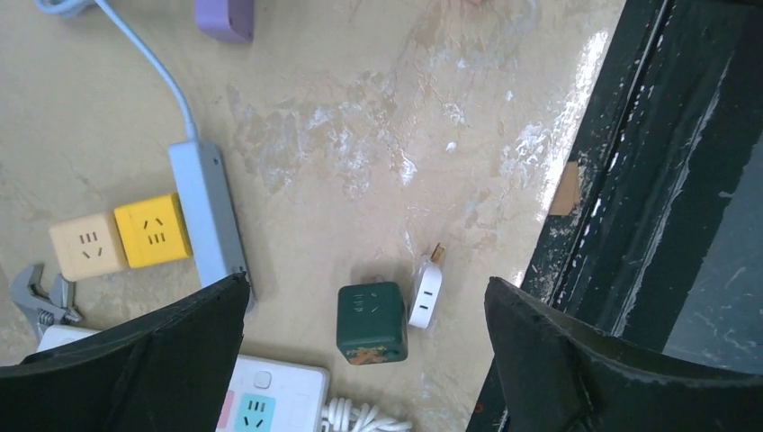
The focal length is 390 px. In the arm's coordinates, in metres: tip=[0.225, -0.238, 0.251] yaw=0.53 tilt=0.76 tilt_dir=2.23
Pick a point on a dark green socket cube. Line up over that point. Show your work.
Dark green socket cube: at (372, 337)
Where the gripper would land: (405, 223)
Gap right in the picture ≈ -0.022 m
Gap up in the picture ≈ -0.088 m
Picture right, in the arm's axes = (cos(yaw), sin(yaw)) = (cos(0.53), sin(0.53)) = (0.863, 0.506)
Picture up, in the arm's axes = (-sin(yaw), cos(yaw)) = (-0.506, 0.863)
Move = gap right × picture right + gap up × picture up = -0.022 × (0.863, 0.506) + (-0.088) × (-0.506, 0.863) = (0.026, -0.087) m
New position = tip + move = (0.225, -0.238) + (0.026, -0.087) = (0.251, -0.325) m
Length of the move = √(0.026² + (-0.087)²) = 0.091 m
Lined up to begin with (within 0.02 m)? 0.091 ≥ 0.02, so no
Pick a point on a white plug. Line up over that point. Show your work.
White plug: at (427, 283)
Where the gripper would land: (405, 223)
Gap right in the picture ≈ 0.022 m
Gap up in the picture ≈ -0.043 m
Picture right, in the arm's axes = (cos(yaw), sin(yaw)) = (cos(0.53), sin(0.53)) = (0.863, 0.506)
Picture up, in the arm's axes = (-sin(yaw), cos(yaw)) = (-0.506, 0.863)
Move = gap right × picture right + gap up × picture up = 0.022 × (0.863, 0.506) + (-0.043) × (-0.506, 0.863) = (0.041, -0.026) m
New position = tip + move = (0.225, -0.238) + (0.041, -0.026) = (0.266, -0.264) m
Length of the move = √(0.041² + (-0.026)²) = 0.049 m
Lined up to begin with (within 0.02 m)? 0.049 ≥ 0.02, so no
